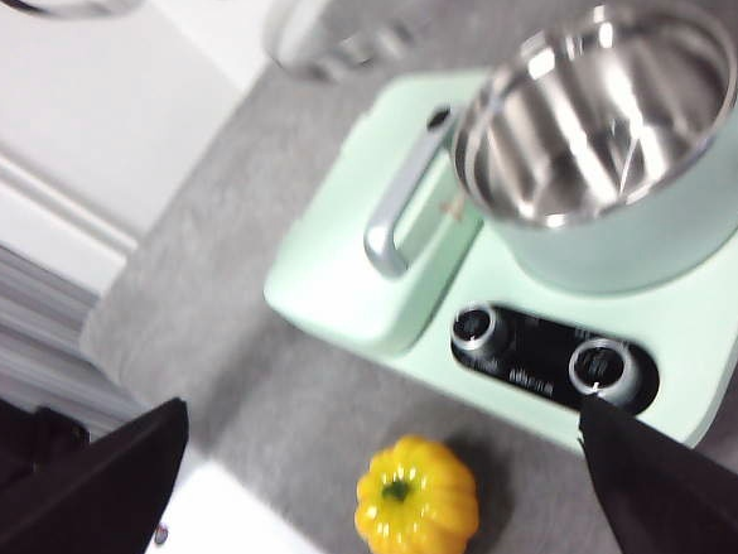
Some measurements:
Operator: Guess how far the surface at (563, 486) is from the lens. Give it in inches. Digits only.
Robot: 14.1
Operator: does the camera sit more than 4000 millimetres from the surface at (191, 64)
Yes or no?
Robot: No
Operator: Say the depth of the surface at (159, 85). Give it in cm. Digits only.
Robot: 148.1
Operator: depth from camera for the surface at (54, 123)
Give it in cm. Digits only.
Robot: 132.4
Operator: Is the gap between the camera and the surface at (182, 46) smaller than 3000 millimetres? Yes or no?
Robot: Yes
